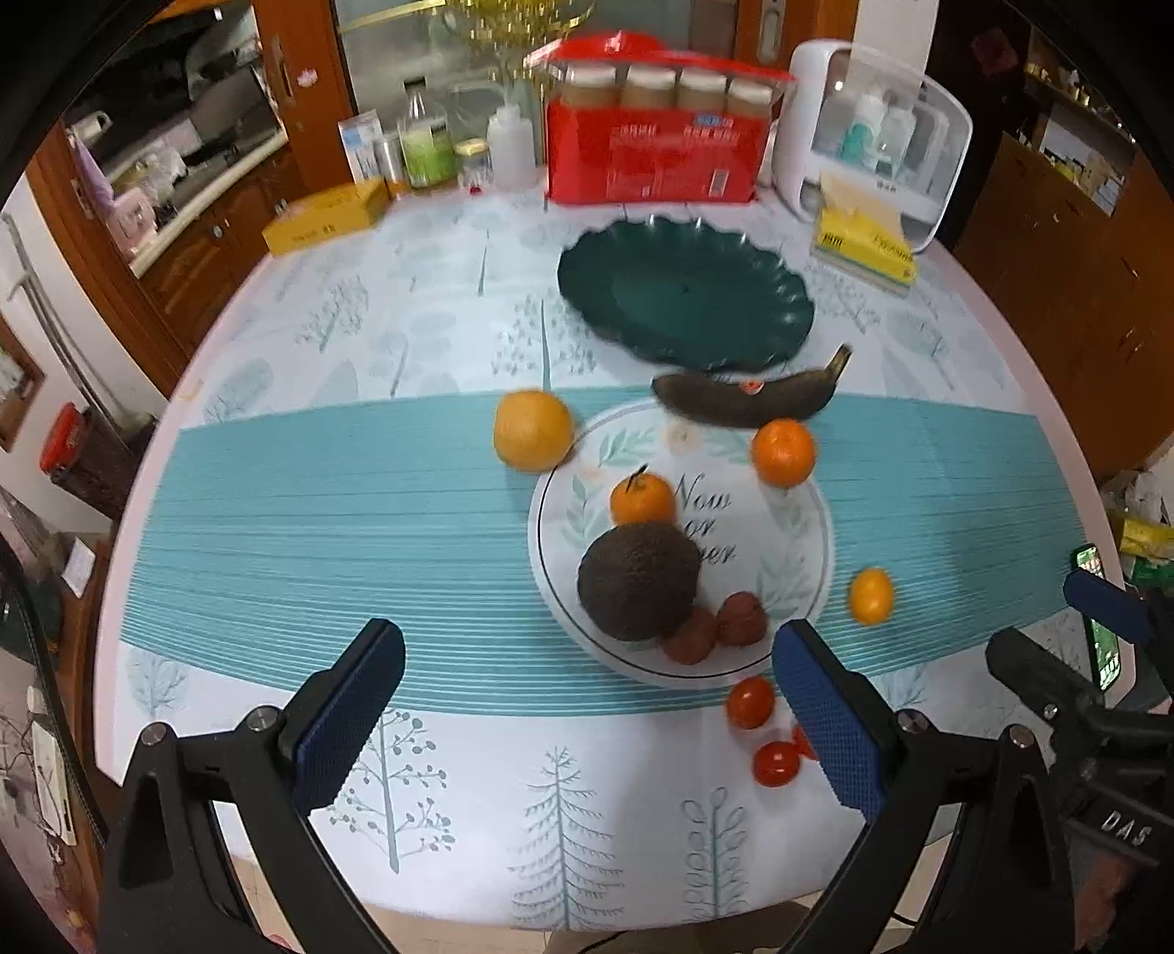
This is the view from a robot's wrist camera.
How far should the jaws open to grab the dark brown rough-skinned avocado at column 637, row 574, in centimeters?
6.0 centimeters
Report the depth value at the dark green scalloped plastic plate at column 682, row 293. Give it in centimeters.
38.2 centimeters
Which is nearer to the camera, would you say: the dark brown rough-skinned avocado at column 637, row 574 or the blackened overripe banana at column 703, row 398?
the dark brown rough-skinned avocado
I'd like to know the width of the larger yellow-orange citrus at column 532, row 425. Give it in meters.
0.049 meters
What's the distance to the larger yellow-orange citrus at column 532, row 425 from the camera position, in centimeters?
26.5 centimeters
